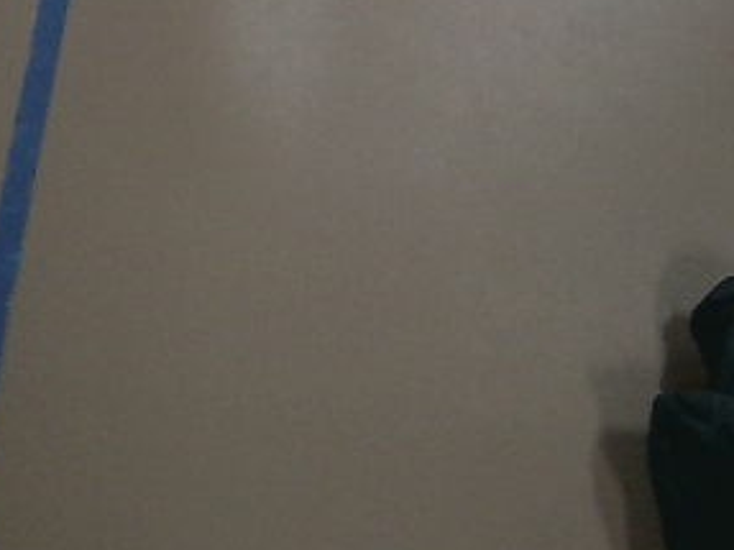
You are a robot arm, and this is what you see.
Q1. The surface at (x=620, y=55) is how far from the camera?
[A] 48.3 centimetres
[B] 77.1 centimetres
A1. A

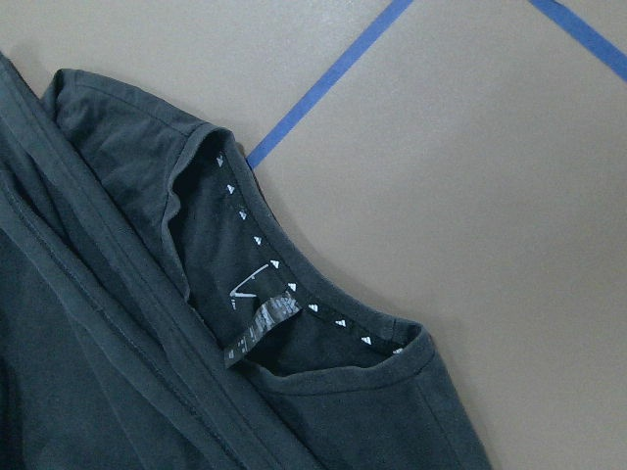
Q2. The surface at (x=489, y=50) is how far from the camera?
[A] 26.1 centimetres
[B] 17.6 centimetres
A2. A

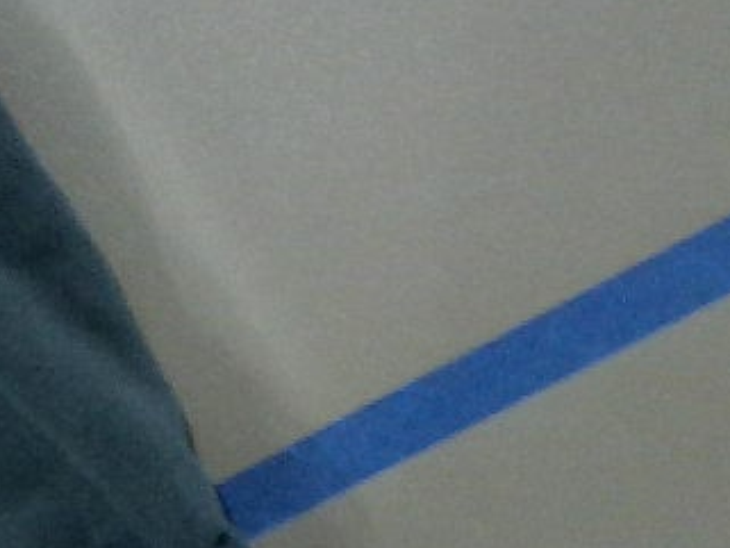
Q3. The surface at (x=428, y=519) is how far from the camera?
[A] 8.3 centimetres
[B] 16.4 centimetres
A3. B

